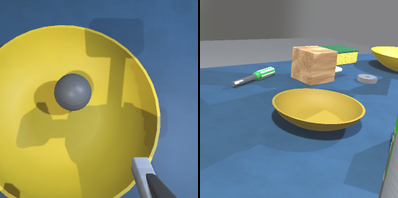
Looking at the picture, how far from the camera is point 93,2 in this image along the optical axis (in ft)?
1.012

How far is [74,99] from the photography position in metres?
0.222

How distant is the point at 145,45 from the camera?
0.997ft

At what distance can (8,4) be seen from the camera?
0.282 meters

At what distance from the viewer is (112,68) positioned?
263 mm

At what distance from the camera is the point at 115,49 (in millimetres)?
253

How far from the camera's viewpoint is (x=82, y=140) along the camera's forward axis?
24.8cm

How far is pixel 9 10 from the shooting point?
28.0cm

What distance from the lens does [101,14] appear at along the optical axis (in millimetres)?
305
